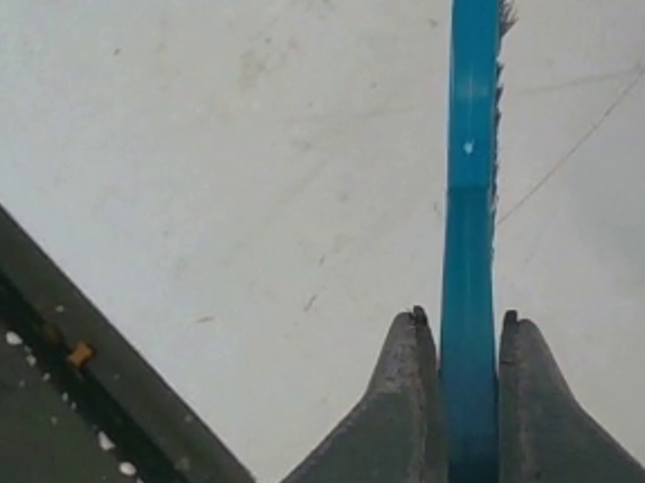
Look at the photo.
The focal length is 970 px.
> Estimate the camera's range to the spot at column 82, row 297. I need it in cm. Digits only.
39.2
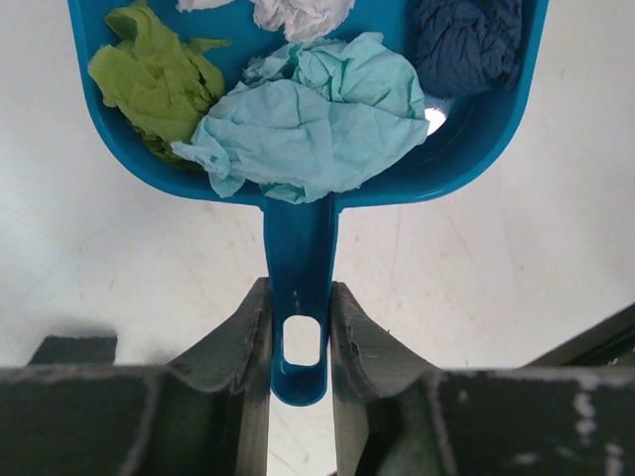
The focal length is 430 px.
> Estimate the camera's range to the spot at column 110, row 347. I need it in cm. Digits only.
40.5
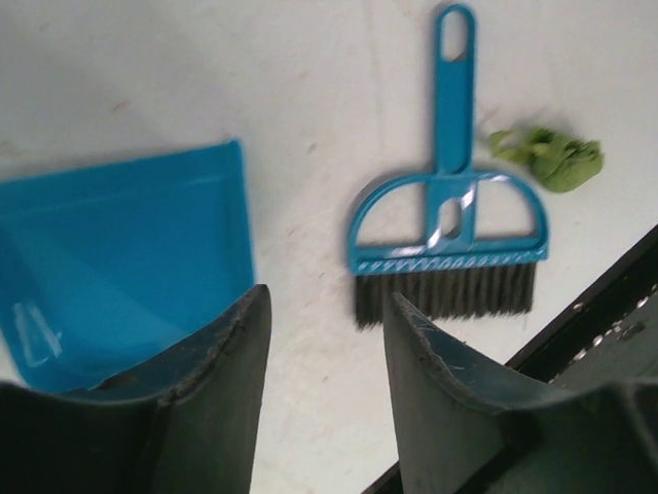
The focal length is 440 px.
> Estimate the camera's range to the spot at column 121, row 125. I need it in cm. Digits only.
20.2
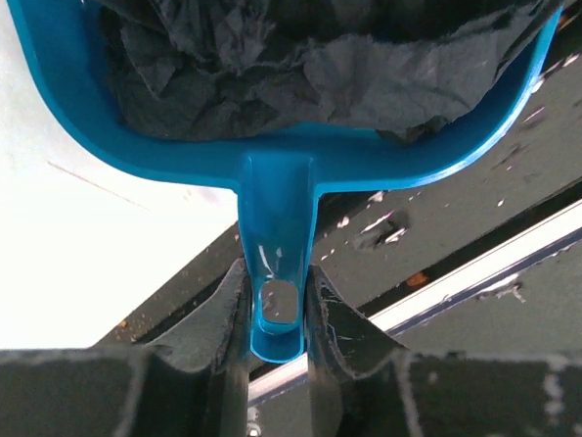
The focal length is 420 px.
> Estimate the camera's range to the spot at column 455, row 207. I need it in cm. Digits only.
16.0
